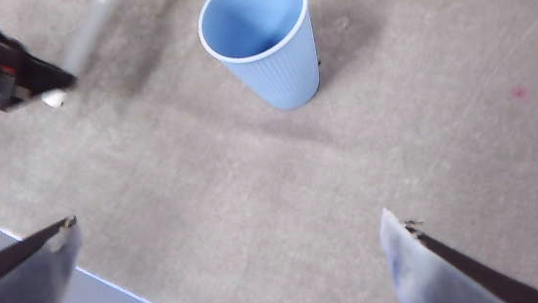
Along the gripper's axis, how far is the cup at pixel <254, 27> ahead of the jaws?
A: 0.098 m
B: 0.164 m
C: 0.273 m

C

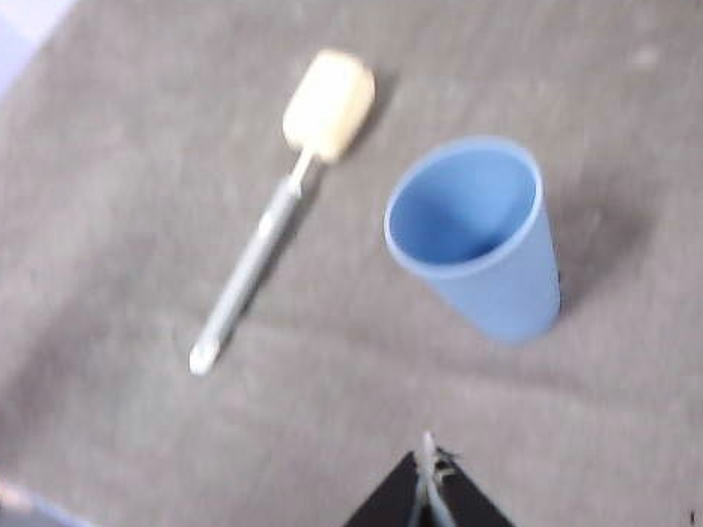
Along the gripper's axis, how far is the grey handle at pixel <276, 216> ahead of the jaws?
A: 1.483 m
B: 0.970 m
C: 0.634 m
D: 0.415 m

D

